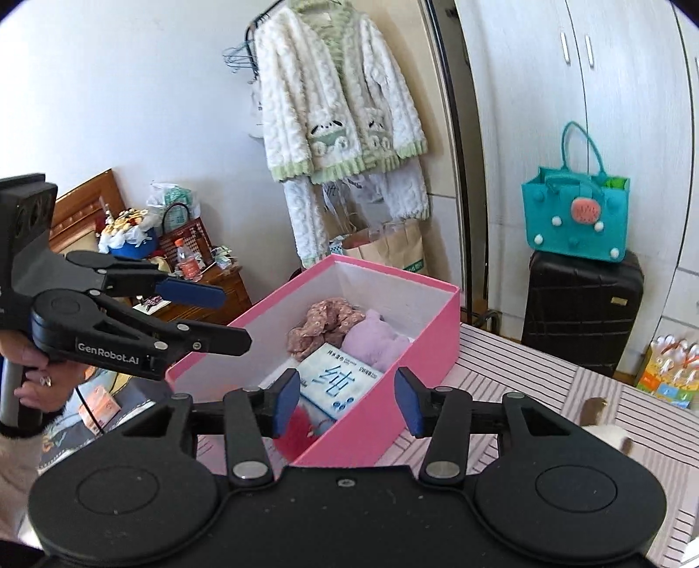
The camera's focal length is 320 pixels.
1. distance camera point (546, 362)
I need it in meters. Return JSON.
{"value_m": 0.357}
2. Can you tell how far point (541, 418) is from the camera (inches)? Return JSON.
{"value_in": 2.9}
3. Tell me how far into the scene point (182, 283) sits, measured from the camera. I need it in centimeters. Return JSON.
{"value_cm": 22.8}
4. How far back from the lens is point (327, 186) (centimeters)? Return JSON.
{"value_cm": 155.5}
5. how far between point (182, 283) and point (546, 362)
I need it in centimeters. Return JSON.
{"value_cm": 41.3}
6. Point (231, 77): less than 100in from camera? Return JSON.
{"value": true}
